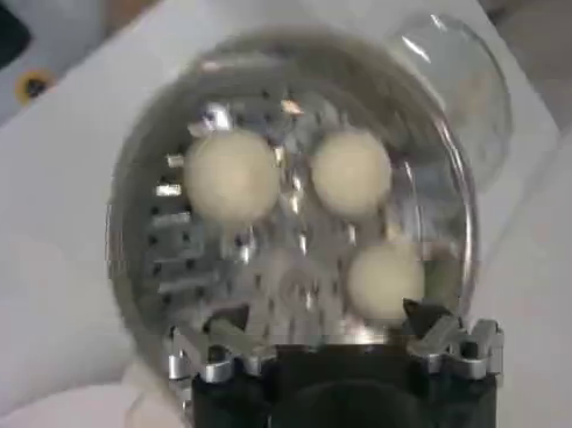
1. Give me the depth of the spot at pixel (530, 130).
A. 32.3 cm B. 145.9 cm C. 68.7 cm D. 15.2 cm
C
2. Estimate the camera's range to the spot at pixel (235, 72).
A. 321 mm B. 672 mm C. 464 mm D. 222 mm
A
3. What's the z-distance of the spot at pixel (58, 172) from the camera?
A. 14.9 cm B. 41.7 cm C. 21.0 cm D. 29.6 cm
B
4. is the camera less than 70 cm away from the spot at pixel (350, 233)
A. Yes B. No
A
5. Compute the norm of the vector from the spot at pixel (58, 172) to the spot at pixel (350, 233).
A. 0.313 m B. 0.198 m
A
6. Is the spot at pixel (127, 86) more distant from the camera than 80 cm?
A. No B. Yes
A
